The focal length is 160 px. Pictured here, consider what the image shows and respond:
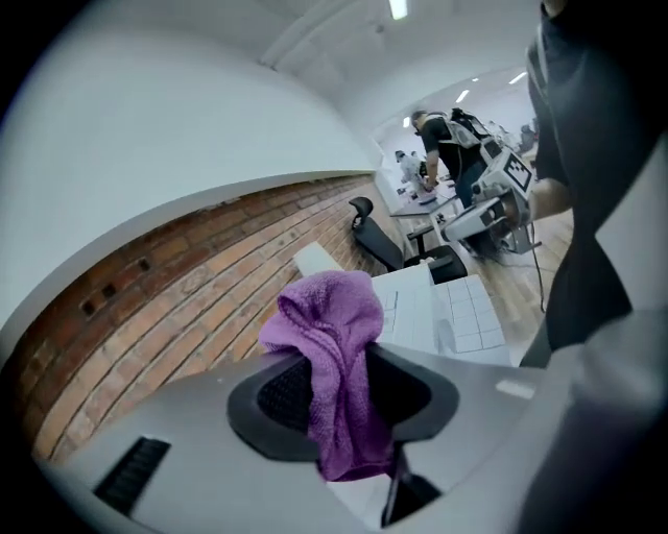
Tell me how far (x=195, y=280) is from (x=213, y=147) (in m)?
0.404

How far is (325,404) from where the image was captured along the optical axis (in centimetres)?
8.1

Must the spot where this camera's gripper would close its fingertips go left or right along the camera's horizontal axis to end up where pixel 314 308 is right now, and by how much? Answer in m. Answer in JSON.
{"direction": "left", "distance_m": 0.021}

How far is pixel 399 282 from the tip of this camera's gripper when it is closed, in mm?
226

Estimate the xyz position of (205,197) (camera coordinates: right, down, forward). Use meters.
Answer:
(-0.356, -0.189, 0.337)

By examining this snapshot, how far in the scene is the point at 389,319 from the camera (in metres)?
0.232

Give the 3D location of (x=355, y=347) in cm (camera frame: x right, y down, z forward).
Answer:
(1.3, 5.4, 9.7)

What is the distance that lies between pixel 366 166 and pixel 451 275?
1783 millimetres

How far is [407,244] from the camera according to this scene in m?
2.226

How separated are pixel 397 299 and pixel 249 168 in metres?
0.578

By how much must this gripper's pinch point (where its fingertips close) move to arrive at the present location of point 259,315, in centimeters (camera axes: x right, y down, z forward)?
(-26.0, 10.7, 36.8)

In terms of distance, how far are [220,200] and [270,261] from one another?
0.901 feet

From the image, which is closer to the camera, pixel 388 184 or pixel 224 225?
pixel 224 225

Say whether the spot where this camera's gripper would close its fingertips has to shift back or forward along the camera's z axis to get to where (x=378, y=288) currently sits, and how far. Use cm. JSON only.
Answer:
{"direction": "forward", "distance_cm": 21.3}

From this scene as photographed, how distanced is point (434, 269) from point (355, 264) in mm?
509

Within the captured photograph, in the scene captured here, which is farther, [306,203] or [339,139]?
[339,139]

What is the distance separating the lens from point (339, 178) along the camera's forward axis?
1.360 meters

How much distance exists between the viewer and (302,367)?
80mm

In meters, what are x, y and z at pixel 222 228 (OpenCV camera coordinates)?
(-0.378, -0.127, 0.455)

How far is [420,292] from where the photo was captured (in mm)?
244

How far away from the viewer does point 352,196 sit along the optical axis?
144.5 centimetres

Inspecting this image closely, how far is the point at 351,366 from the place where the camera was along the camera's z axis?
0.094 m

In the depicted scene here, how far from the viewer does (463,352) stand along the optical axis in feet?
1.016

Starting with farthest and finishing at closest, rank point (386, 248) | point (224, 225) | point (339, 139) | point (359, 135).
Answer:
point (359, 135)
point (339, 139)
point (386, 248)
point (224, 225)

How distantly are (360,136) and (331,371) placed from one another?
3254mm

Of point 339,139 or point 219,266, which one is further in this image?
point 339,139

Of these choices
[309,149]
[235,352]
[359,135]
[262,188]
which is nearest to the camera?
[235,352]
